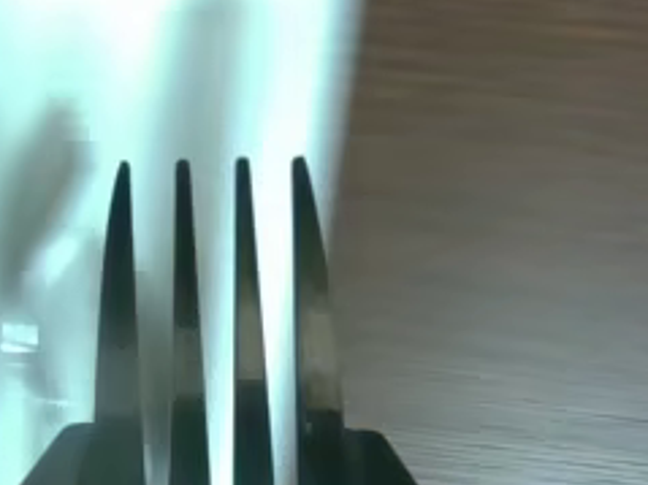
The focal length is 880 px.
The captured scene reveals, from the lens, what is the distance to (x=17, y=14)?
0.711 ft

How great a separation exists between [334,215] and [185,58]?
0.192ft

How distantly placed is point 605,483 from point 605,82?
115 millimetres

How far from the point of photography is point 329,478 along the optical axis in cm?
8.9

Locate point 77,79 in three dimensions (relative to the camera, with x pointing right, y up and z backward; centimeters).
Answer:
(-6.6, 4.3, -22.6)

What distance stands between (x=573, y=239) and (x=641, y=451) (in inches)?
2.59

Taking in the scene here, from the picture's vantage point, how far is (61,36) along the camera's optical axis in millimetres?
222

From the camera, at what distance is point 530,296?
25.0cm

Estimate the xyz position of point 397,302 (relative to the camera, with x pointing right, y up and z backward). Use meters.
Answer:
(0.019, -0.016, -0.250)

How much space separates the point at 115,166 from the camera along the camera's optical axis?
234 mm

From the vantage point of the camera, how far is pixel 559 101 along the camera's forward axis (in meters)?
0.233

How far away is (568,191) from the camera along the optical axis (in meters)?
0.241

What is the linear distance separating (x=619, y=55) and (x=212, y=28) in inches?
4.07

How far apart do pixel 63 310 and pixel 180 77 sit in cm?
7.6

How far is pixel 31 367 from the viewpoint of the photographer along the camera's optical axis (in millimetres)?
253

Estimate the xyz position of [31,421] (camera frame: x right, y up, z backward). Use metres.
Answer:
(-0.087, -0.053, -0.259)

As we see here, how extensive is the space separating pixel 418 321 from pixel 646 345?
6.1cm

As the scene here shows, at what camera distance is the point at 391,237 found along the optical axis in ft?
0.802
